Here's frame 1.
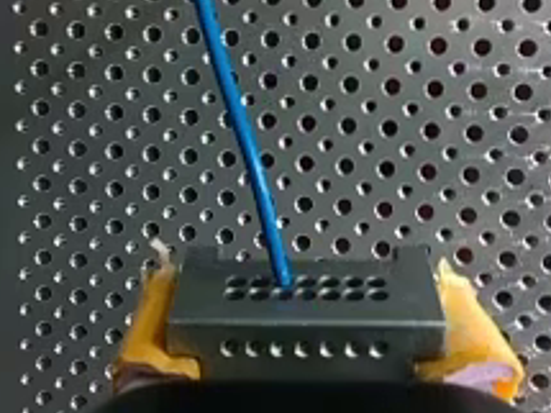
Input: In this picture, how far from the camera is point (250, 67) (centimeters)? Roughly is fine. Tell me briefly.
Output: 38 centimetres from the camera.
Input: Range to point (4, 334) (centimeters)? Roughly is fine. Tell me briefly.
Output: I'd estimate 43 centimetres.
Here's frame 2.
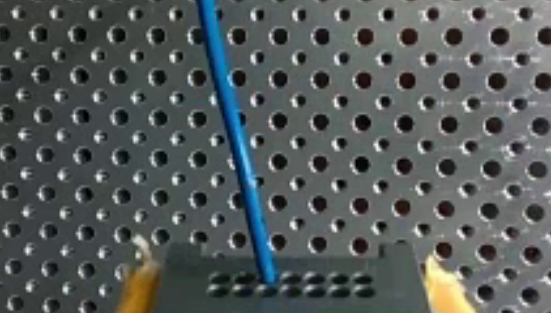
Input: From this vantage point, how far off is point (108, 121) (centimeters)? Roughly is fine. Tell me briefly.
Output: 39 centimetres, roughly.
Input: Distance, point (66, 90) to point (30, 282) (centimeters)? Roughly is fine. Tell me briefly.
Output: ~10 centimetres
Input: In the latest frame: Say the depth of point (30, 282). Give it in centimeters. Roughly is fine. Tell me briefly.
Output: Roughly 41 centimetres.
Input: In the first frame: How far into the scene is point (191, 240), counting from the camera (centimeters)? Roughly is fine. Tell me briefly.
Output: 40 centimetres from the camera.
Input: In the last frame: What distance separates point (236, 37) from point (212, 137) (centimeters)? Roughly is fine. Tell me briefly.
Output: About 5 centimetres.
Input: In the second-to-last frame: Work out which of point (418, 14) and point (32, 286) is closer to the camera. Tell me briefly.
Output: Point (418, 14) sits closer.
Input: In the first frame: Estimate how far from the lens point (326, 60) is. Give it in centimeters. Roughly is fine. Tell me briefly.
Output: 37 centimetres or so.
